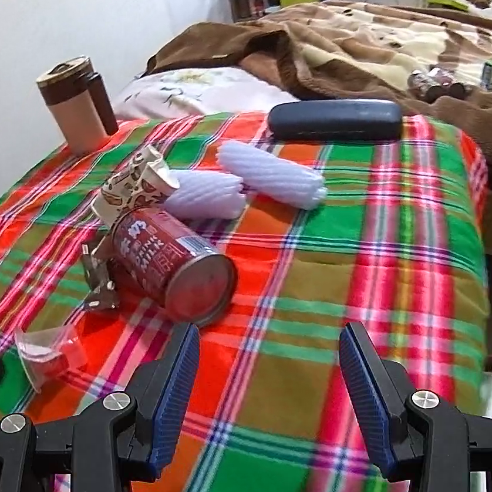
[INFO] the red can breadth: 4.5 cm.
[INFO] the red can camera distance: 18.7 cm.
